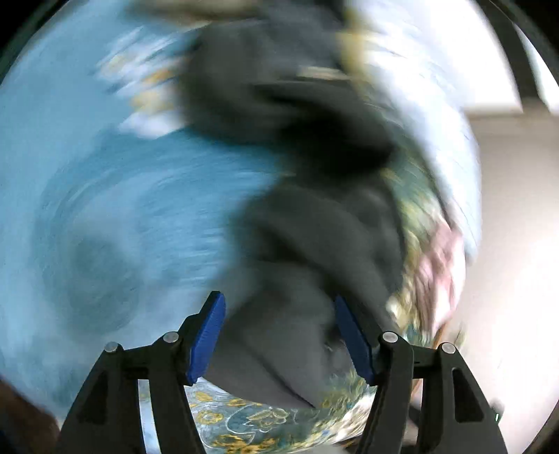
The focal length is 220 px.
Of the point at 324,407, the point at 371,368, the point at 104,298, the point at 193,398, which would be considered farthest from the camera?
the point at 324,407

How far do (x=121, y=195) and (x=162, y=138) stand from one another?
7.0 centimetres

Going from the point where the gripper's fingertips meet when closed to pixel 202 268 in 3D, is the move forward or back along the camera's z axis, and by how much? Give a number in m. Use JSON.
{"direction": "forward", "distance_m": 0.076}

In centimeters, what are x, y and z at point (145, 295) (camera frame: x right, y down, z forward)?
(-13.7, 5.7, 17.7)

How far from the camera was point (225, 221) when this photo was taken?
216 mm

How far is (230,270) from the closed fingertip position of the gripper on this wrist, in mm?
102

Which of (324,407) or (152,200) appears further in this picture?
(324,407)

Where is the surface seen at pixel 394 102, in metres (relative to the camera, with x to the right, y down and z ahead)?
(0.243, -0.295, 0.343)

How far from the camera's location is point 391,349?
0.210 ft

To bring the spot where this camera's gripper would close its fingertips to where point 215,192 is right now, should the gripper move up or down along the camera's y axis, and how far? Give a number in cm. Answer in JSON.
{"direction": "up", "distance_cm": 8.2}

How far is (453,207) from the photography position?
0.467 meters

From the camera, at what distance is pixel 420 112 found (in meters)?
0.338

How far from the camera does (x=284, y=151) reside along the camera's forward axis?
9.37 inches

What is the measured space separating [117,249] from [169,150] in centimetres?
11.1

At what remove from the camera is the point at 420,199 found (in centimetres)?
42.3

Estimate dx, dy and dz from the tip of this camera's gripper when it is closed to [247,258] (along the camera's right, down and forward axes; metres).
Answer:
(-0.036, -0.014, 0.089)

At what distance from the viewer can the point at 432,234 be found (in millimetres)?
469

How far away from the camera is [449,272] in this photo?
39.5 cm

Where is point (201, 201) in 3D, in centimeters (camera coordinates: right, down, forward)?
(-8.2, -3.8, 20.3)

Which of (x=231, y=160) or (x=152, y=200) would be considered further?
(x=231, y=160)

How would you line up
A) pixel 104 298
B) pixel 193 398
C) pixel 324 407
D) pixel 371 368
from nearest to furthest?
1. pixel 371 368
2. pixel 104 298
3. pixel 193 398
4. pixel 324 407

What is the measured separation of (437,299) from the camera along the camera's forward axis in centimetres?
39.7

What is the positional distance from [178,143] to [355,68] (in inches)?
11.32

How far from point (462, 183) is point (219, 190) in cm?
66.1

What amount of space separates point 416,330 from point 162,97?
72.5cm

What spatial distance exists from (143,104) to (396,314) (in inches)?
21.74
